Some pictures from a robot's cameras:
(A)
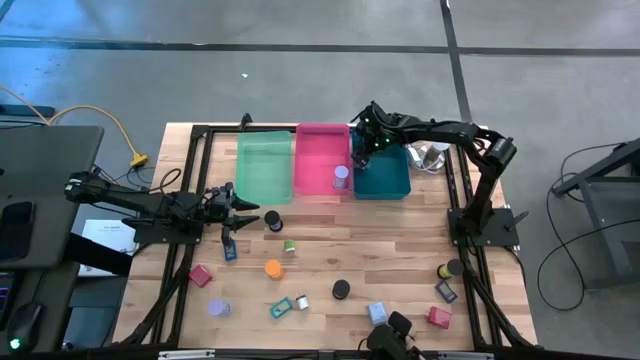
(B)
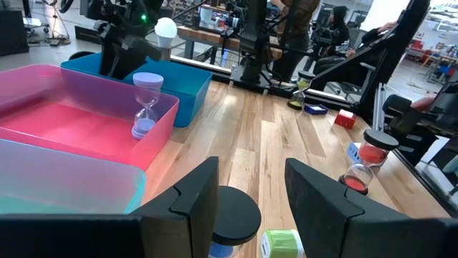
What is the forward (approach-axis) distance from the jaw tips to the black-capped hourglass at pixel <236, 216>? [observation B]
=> 31 millimetres
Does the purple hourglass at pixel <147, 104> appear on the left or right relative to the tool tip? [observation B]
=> left
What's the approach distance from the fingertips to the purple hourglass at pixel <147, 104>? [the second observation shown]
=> 263 millimetres
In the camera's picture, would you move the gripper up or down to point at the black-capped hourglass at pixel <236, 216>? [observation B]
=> down
